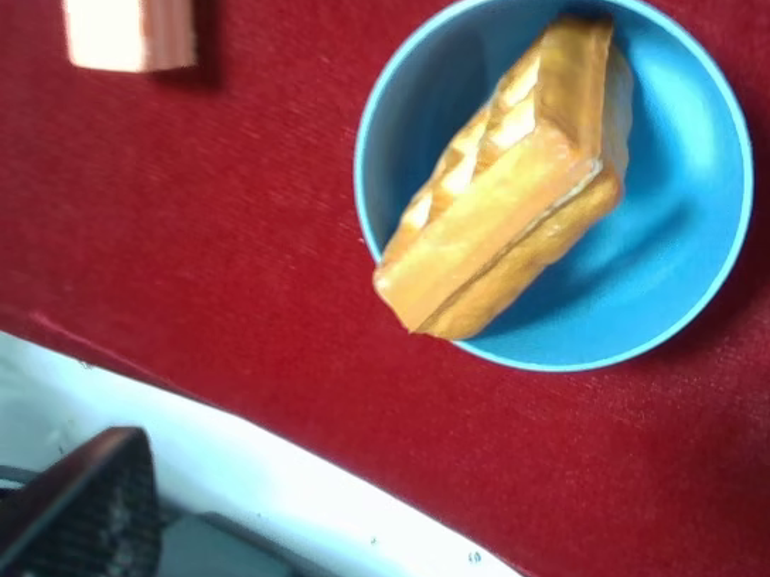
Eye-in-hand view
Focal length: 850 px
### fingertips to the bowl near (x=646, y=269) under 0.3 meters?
Yes.

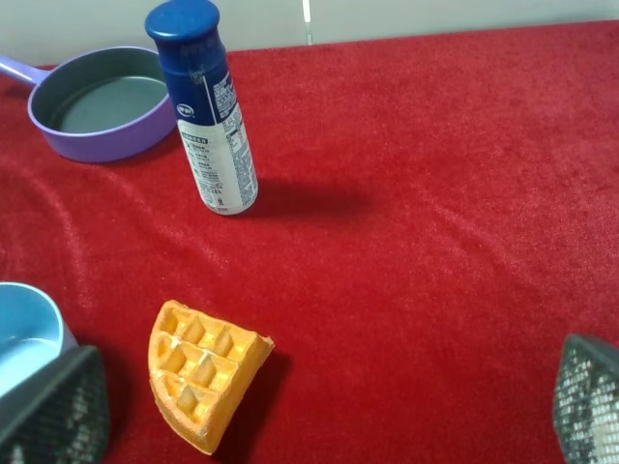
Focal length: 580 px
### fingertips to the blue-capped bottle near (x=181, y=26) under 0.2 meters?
No.

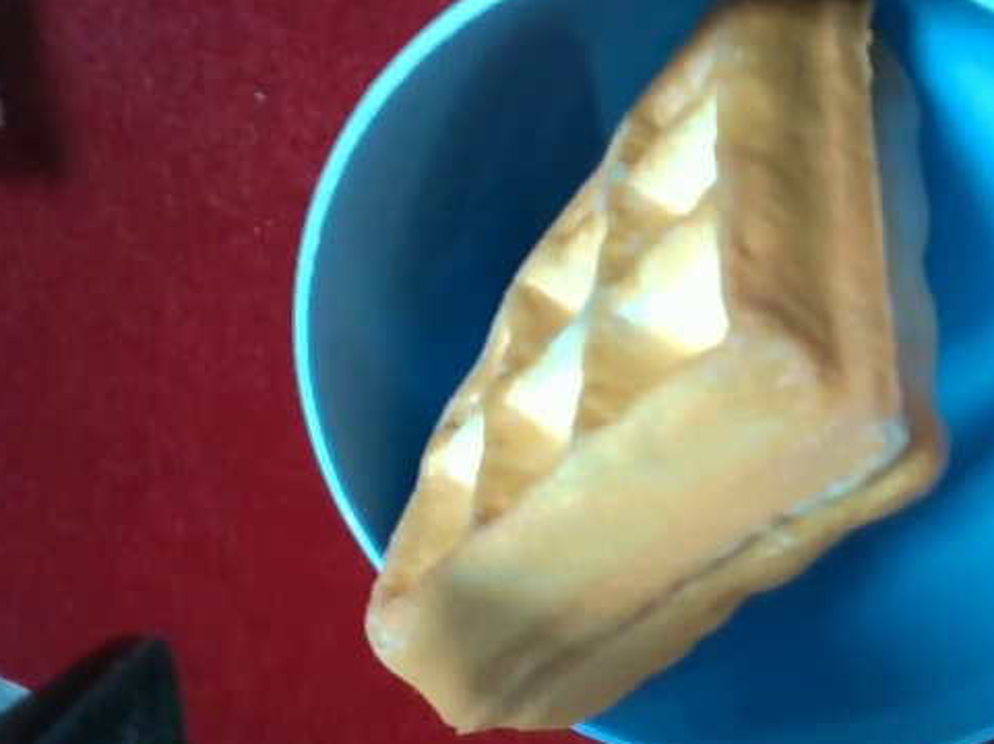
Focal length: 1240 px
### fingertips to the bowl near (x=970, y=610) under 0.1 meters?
Yes.

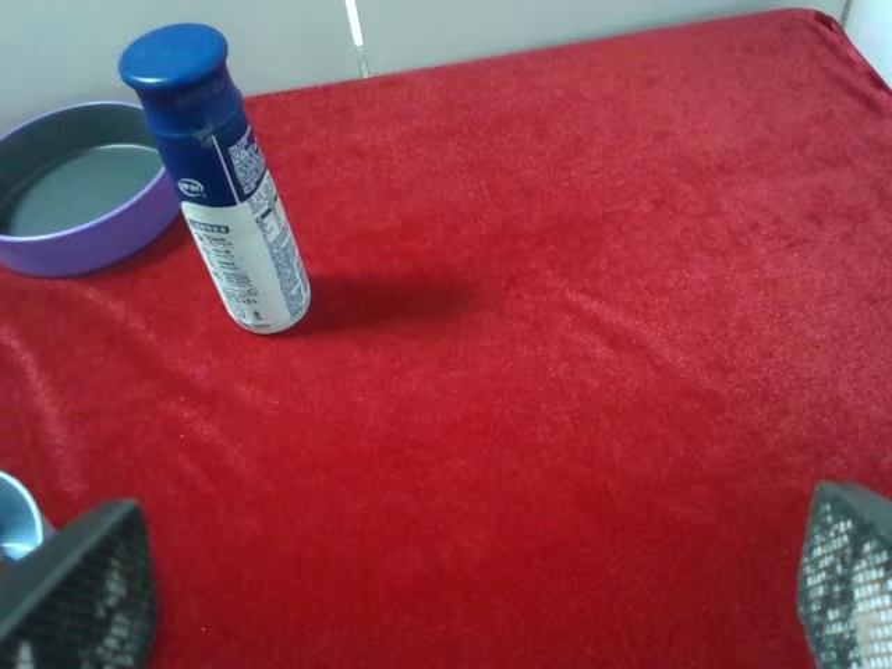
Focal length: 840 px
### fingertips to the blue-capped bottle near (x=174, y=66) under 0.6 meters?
Yes.

